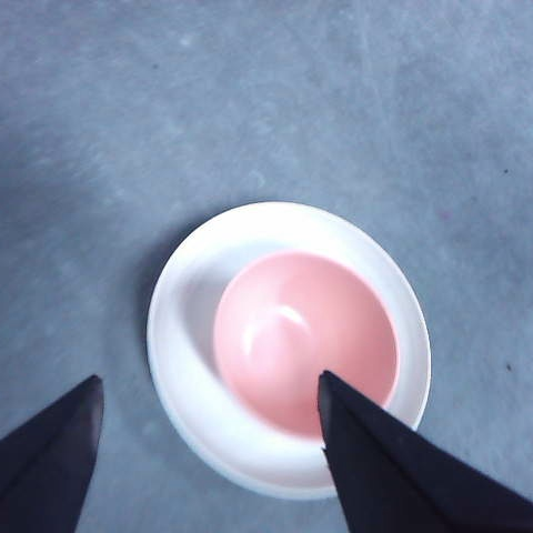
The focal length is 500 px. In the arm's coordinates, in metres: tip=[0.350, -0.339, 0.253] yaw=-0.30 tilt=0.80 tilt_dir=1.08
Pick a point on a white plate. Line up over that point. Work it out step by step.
White plate: pixel (269, 461)
Spot straight below the gripper: (149, 456)
Offset right in the image ≈ 0.076 m
Offset up in the image ≈ -0.003 m
Image right, in the arm's axes = (cos(yaw), sin(yaw)) = (cos(-0.30), sin(-0.30)) = (0.955, -0.296)
Image up, in the arm's axes = (-sin(yaw), cos(yaw)) = (0.296, 0.955)
Move = offset right * image right + offset up * image up = 0.076 * (0.955, -0.296) + (-0.003) * (0.296, 0.955) = (0.072, -0.025) m
Target = tip + move = (0.350, -0.339) + (0.072, -0.025) = (0.422, -0.364) m
Length of the move = sqrt(0.072^2 + (-0.025)^2) = 0.076 m
Already lined up (within 0.02 m)? 0.076 >= 0.02, so no
